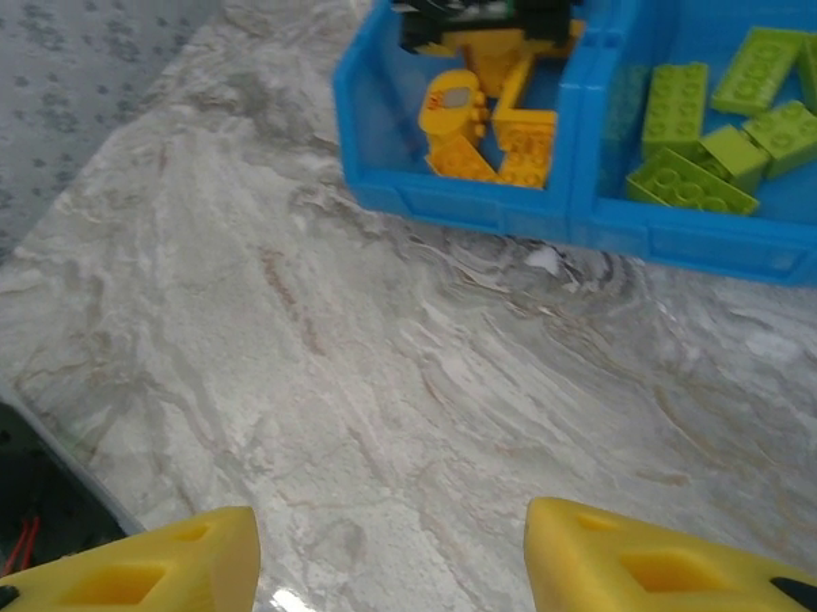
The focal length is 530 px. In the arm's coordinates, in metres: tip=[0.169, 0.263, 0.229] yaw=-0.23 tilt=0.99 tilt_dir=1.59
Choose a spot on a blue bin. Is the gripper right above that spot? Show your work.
Blue bin: pixel (582, 209)
Spot straight below the gripper: (539, 583)
Offset right in the image ~ 0.058 m
Offset up in the image ~ 0.178 m
Image right, in the arm's axes = (cos(yaw), sin(yaw)) = (cos(-0.23), sin(-0.23)) = (0.974, -0.228)
Image up, in the arm's axes = (-sin(yaw), cos(yaw)) = (0.228, 0.974)
Move = offset right * image right + offset up * image up = 0.058 * (0.974, -0.228) + 0.178 * (0.228, 0.974) = (0.097, 0.160) m
New position = tip + move = (0.169, 0.263) + (0.097, 0.160) = (0.266, 0.423) m
Length of the move = sqrt(0.097**2 + 0.160**2) = 0.187 m
Lined up (within 0.02 m)? 0.187 >= 0.02, so no
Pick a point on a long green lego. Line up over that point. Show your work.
Long green lego: pixel (767, 54)
Spot straight below the gripper: (539, 583)
Offset right in the image ~ 0.193 m
Offset up in the image ~ 0.298 m
Image right, in the arm's axes = (cos(yaw), sin(yaw)) = (cos(-0.23), sin(-0.23)) = (0.974, -0.228)
Image up, in the arm's axes = (-sin(yaw), cos(yaw)) = (0.228, 0.974)
Move = offset right * image right + offset up * image up = 0.193 * (0.974, -0.228) + 0.298 * (0.228, 0.974) = (0.256, 0.246) m
New position = tip + move = (0.169, 0.263) + (0.256, 0.246) = (0.425, 0.509) m
Length of the move = sqrt(0.256**2 + 0.246**2) = 0.355 m
Already lined up (within 0.02 m)? 0.355 >= 0.02, so no
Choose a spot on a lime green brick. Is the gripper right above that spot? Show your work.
Lime green brick: pixel (679, 87)
Spot straight below the gripper: (539, 583)
Offset right in the image ~ 0.136 m
Offset up in the image ~ 0.282 m
Image right, in the arm's axes = (cos(yaw), sin(yaw)) = (cos(-0.23), sin(-0.23)) = (0.974, -0.228)
Image up, in the arm's axes = (-sin(yaw), cos(yaw)) = (0.228, 0.974)
Move = offset right * image right + offset up * image up = 0.136 * (0.974, -0.228) + 0.282 * (0.228, 0.974) = (0.197, 0.244) m
New position = tip + move = (0.169, 0.263) + (0.197, 0.244) = (0.366, 0.507) m
Length of the move = sqrt(0.197**2 + 0.244**2) = 0.314 m
Lined up (within 0.02 m)? 0.314 >= 0.02, so no
